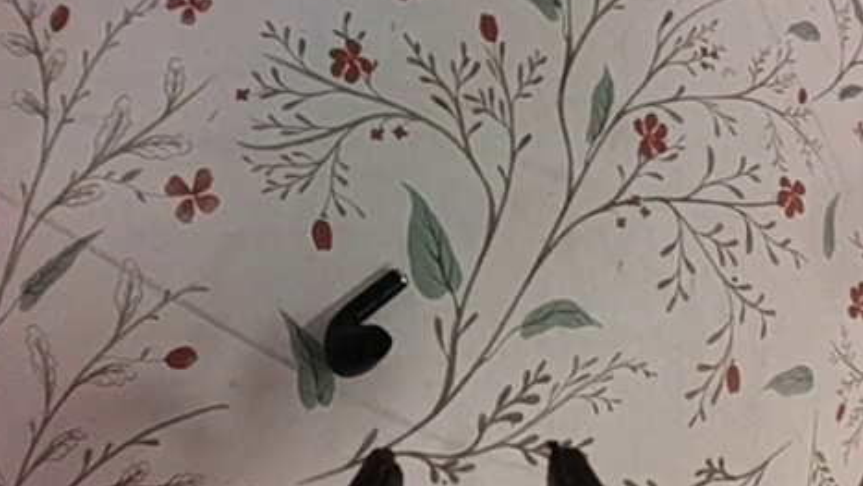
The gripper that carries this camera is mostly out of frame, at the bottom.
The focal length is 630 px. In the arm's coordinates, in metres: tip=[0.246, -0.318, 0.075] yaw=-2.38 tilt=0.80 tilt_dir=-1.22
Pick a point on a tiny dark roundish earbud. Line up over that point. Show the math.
Tiny dark roundish earbud: pixel (355, 346)
Where the gripper would land: (377, 415)
Error right in the picture ≈ -0.008 m
Error up in the picture ≈ 0.019 m
Picture right, in the arm's axes = (cos(yaw), sin(yaw)) = (cos(-2.38), sin(-2.38)) = (-0.724, -0.690)
Picture up, in the arm's axes = (-sin(yaw), cos(yaw)) = (0.690, -0.724)
Move = error right × picture right + error up × picture up = -0.008 × (-0.724, -0.690) + 0.019 × (0.690, -0.724) = (0.019, -0.008) m
Target = tip + move = (0.246, -0.318) + (0.019, -0.008) = (0.265, -0.326) m
Distance to move = √(0.019² + (-0.008)²) = 0.021 m
Lined up already (within 0.02 m)? 0.021 ≥ 0.02, so no
